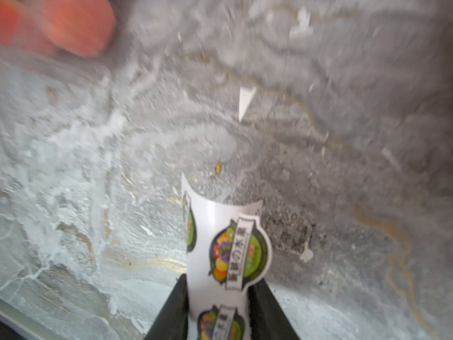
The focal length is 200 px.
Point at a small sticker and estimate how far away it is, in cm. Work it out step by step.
Location: (220, 322)
Edges: (197, 327), (244, 327)
Apparent size = 244 - 197 = 47 px
Physical size ≈ 1.8 cm
Depth = focal length * physical size / apparent size = 200 * 1.8 / 47 = 7.7 cm
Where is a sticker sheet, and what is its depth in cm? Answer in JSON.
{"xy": [228, 241], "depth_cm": 7.2}
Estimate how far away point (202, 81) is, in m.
0.130
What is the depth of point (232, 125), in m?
0.125
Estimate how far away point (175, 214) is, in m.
0.141
